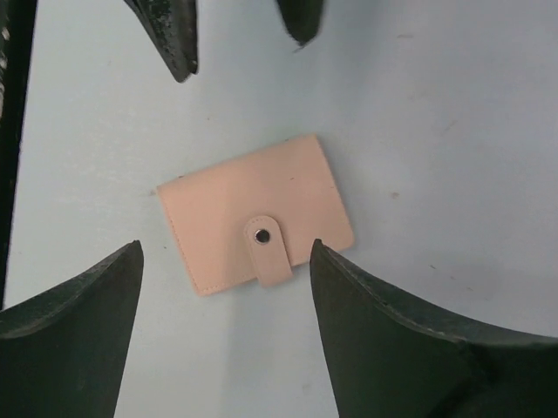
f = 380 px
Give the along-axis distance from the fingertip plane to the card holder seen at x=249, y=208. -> around 67 mm
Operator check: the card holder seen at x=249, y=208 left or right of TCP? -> right
